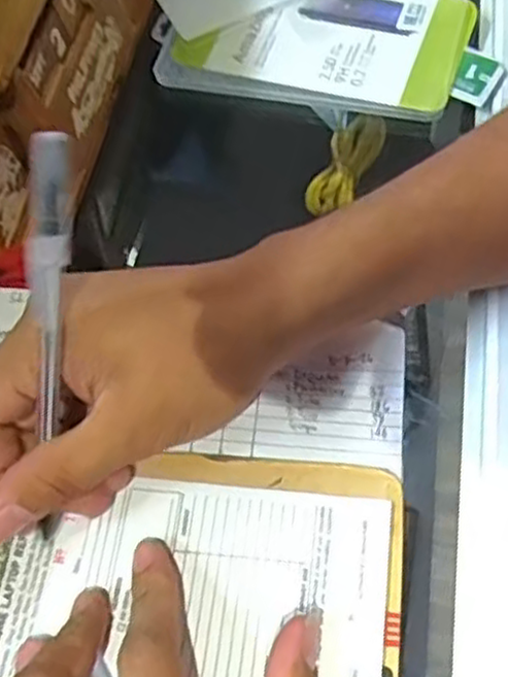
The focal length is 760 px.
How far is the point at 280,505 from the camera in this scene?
0.303 metres

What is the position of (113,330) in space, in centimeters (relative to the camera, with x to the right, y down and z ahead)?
(-4.7, -0.3, 26.0)

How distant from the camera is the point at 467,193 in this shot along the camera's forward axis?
294 mm

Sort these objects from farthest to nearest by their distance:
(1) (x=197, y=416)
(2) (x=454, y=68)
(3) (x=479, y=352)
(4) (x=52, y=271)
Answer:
(2) (x=454, y=68) → (3) (x=479, y=352) → (1) (x=197, y=416) → (4) (x=52, y=271)

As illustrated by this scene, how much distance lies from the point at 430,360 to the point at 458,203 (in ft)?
0.973

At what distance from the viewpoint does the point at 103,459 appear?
0.263 metres

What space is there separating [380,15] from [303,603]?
33.2 centimetres

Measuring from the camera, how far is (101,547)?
303mm

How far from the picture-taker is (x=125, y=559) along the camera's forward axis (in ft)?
0.984

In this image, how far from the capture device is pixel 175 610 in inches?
10.63

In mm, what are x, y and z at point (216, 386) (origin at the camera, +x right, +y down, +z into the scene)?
(-13, 17, 272)

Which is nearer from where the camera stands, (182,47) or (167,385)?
(167,385)

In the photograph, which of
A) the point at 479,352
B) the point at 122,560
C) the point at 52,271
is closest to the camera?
the point at 52,271

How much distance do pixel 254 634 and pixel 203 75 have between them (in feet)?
1.009

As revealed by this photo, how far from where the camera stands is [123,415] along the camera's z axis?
0.862 ft

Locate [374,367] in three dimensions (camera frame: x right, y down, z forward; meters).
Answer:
(0.053, 0.013, 0.330)

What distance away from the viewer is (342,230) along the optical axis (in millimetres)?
292

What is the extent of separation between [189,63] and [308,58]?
7.0 centimetres

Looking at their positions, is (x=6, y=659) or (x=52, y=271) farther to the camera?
(x=6, y=659)

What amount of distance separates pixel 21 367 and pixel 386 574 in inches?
6.10

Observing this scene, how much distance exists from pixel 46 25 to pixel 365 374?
238 mm

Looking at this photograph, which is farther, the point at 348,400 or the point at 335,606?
the point at 348,400

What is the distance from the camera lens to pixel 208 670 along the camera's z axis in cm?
27.5
